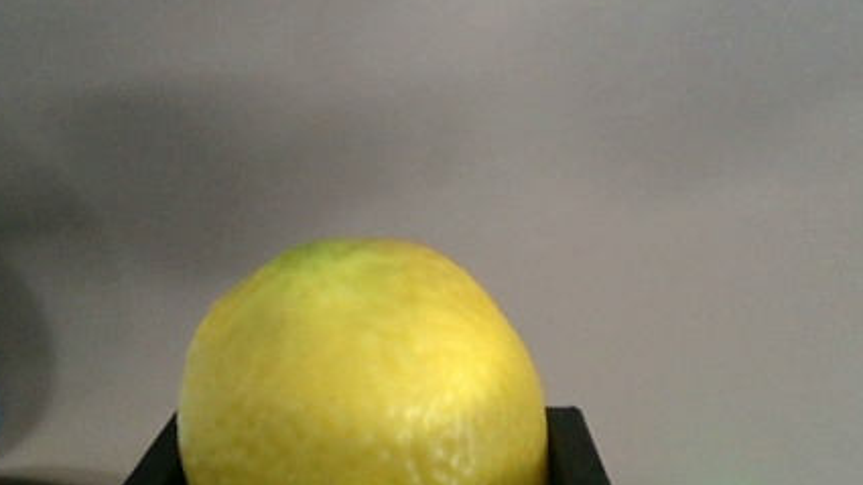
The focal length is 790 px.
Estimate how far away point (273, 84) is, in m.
0.267
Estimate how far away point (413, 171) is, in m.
0.289
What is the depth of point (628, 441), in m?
0.367
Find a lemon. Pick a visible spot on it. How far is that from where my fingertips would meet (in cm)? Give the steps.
Where the fingertips would meet: pixel (379, 435), depth ≈ 16.4 cm
Lemon: pixel (366, 435), depth ≈ 12.0 cm
Forward = object depth - fingertip depth = 12.0 - 16.4 = -4.4 cm
Right of the fingertips ≈ 0.1 cm
Down from the fingertips ≈ -1.6 cm
Total distance = √(forward² + right² + down²) = √((-4.4)² + 0.1² + (-1.6)²) = 4.7 cm
